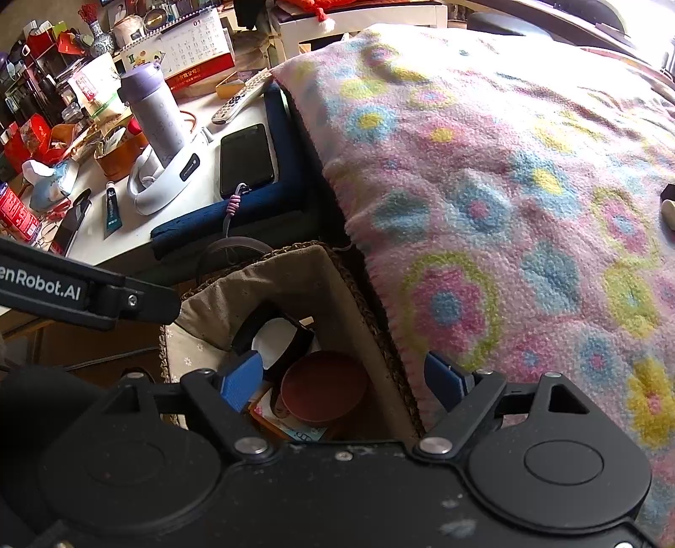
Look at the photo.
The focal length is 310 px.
The distance from the camera to point x=195, y=441 comes out to 5.4 centimetres.
Point x=381, y=255 has a depth from the camera of 23.2 centimetres.
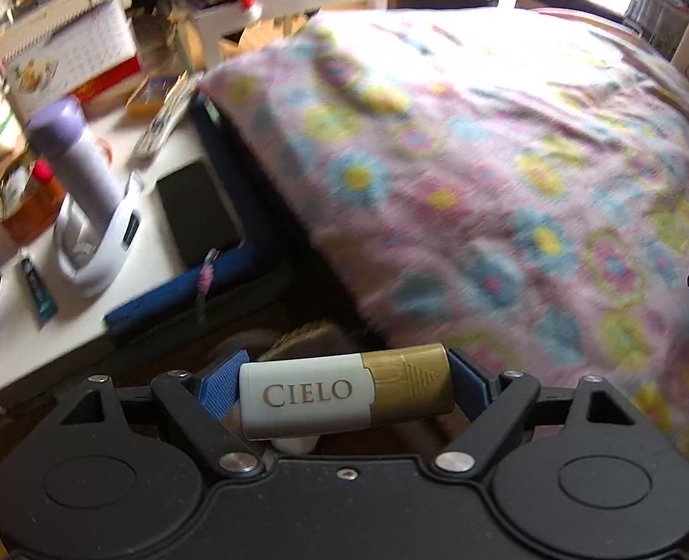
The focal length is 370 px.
The distance from the camera to point x=479, y=183 comes out to 30.1 centimetres.
Point x=117, y=158 has a depth from the camera of 47.1 centimetres.
